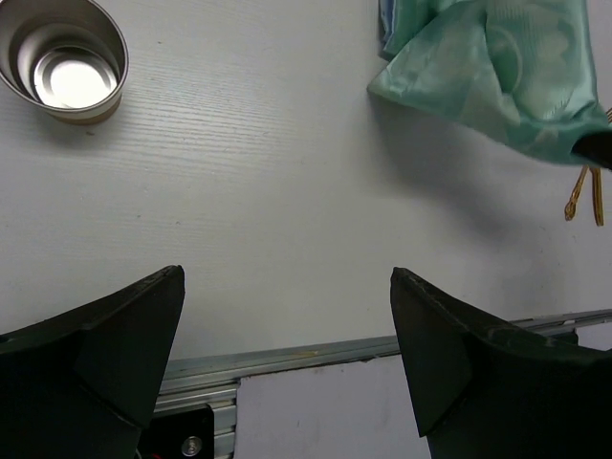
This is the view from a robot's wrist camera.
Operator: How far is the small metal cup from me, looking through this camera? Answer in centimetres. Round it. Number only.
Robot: 30
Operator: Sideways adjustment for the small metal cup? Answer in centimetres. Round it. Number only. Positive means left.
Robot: +19
